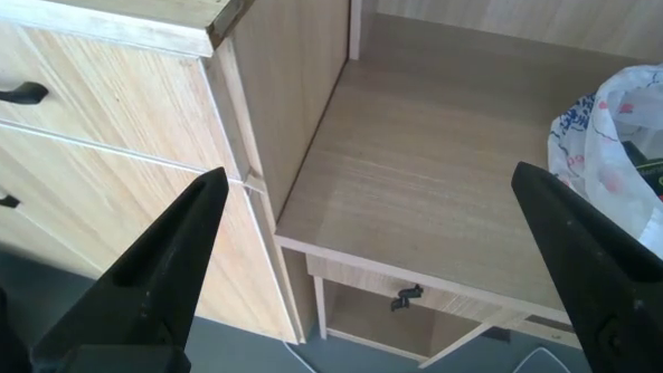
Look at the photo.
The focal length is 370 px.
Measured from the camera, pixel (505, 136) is 499 millimeters away.
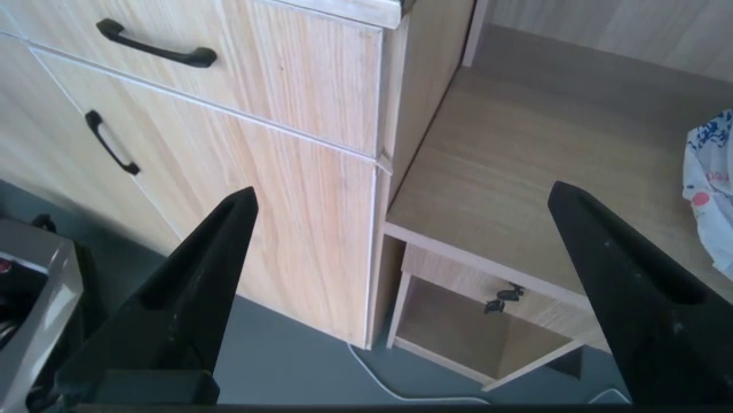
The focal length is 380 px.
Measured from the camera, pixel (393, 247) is 550 millimeters away.
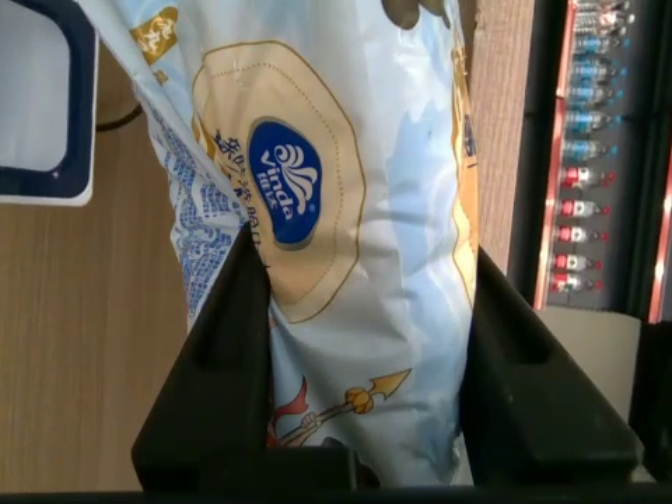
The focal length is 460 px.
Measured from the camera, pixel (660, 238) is 1814 millimeters away.
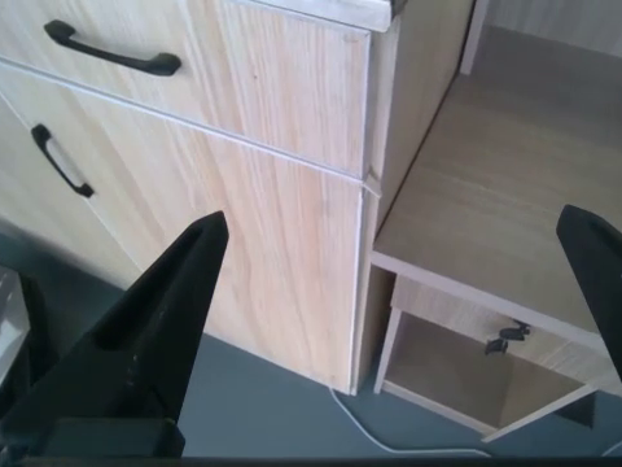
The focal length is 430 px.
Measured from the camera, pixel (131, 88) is 395 millimeters away.
